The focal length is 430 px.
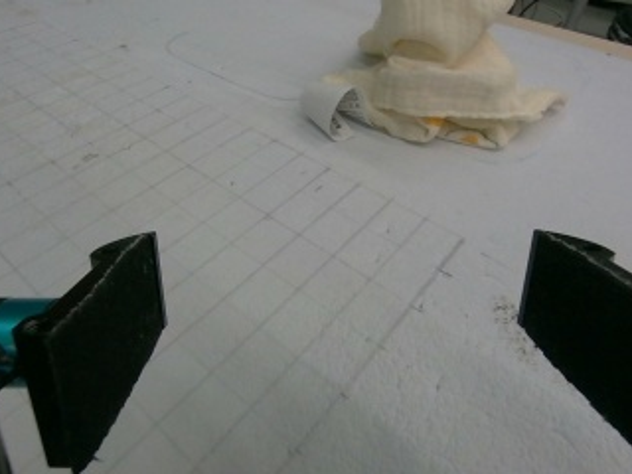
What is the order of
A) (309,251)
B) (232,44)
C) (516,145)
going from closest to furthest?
(309,251) < (516,145) < (232,44)

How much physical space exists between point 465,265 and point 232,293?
3.92 inches

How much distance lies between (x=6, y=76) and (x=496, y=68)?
318mm

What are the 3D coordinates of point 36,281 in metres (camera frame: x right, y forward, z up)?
(-0.115, 0.170, -0.018)

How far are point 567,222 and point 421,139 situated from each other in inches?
3.36

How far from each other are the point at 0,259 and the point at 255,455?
139 millimetres

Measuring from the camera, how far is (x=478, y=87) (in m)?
0.23

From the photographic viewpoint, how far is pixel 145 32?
345 mm

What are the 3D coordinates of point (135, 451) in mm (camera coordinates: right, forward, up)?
(-56, 129, -66)

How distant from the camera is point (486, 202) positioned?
8.53 inches

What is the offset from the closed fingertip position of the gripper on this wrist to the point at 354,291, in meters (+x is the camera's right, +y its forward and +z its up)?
(0.012, 0.063, -0.016)

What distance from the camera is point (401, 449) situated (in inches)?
5.29

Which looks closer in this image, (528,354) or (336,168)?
(528,354)

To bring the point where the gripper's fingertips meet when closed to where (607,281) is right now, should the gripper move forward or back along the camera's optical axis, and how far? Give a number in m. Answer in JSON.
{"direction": "back", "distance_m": 0.035}

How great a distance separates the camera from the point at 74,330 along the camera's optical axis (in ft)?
0.21

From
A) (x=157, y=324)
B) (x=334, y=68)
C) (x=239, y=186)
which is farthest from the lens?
(x=334, y=68)

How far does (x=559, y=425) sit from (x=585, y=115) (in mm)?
216

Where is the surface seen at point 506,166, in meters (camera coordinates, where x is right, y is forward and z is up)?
(0.103, 0.238, 0.038)

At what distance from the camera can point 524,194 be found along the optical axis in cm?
22.2

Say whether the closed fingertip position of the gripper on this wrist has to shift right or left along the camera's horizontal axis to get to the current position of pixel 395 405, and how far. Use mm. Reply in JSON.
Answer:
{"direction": "right", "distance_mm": 23}

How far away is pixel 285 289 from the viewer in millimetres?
174

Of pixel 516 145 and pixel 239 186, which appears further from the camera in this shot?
pixel 516 145

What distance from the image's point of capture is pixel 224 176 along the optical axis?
0.22m

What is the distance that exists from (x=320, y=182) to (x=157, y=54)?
19.1 cm

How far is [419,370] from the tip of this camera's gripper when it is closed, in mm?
66

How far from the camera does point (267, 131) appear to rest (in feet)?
0.82

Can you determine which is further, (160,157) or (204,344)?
(160,157)
